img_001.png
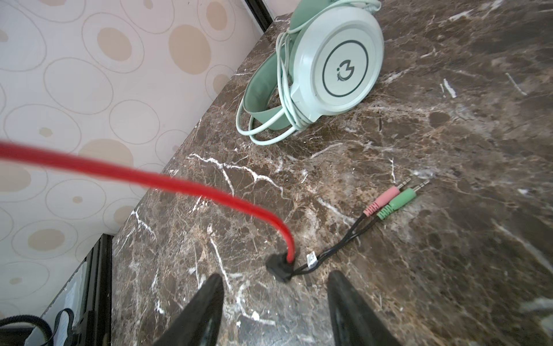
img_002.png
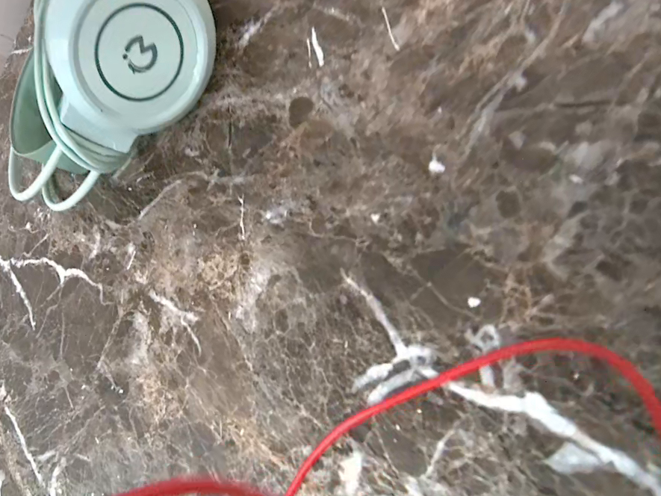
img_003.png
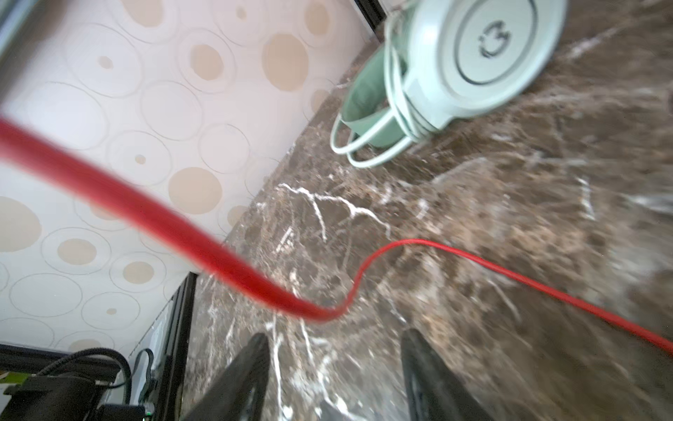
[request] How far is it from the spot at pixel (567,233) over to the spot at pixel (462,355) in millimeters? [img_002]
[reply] 53 millimeters
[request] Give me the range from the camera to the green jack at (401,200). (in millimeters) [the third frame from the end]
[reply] 165 millimeters
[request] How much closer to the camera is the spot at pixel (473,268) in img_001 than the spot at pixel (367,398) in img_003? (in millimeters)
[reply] 26 millimeters
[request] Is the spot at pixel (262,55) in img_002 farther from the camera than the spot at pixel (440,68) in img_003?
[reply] Yes
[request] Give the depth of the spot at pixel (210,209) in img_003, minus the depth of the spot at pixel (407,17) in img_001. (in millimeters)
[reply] 300 millimeters
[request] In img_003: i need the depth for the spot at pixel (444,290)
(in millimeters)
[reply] 154 millimeters
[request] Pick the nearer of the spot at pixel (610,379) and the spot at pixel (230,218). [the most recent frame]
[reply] The spot at pixel (610,379)
